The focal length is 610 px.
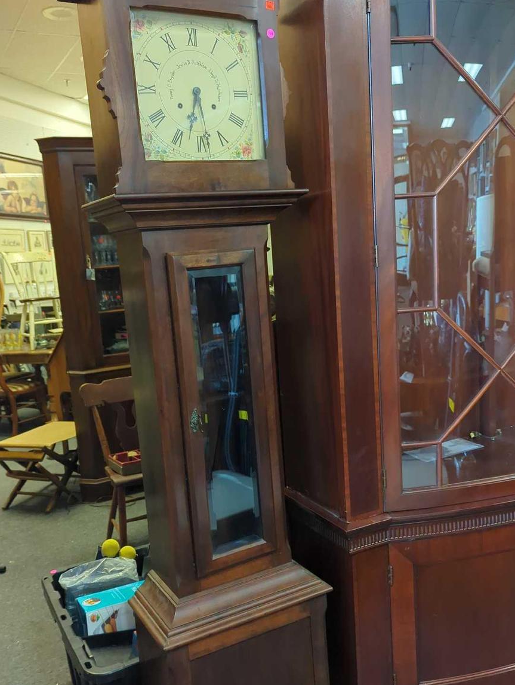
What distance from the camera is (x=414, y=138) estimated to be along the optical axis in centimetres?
168

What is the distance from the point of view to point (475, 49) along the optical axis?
170 centimetres

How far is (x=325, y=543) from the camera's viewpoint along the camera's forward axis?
5.68 ft

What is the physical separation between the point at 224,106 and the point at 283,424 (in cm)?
91

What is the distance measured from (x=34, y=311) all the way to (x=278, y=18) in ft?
15.2

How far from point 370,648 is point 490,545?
17.6 inches

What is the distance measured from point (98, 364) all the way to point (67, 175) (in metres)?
1.18

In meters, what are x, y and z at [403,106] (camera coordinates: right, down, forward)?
(0.39, -0.63, 1.67)

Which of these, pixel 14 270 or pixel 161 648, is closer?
pixel 161 648

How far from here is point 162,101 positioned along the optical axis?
1.37 meters

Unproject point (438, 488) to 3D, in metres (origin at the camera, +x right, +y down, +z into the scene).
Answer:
(0.50, 0.40, 1.67)

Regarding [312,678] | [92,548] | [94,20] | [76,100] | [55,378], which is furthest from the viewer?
[76,100]

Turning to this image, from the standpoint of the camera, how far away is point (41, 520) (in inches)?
144

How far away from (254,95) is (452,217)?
0.67m

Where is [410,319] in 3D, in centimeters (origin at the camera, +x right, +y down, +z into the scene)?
(42, -6, 170)

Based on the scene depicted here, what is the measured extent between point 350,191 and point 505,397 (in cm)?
79

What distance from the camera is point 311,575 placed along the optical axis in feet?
5.36

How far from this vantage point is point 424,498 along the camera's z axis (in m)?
1.66

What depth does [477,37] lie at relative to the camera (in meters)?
1.70

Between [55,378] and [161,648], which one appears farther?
[55,378]

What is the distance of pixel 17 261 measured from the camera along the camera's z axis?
684cm

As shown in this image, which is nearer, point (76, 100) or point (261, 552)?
point (261, 552)

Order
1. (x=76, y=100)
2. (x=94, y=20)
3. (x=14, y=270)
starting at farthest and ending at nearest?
1. (x=76, y=100)
2. (x=14, y=270)
3. (x=94, y=20)
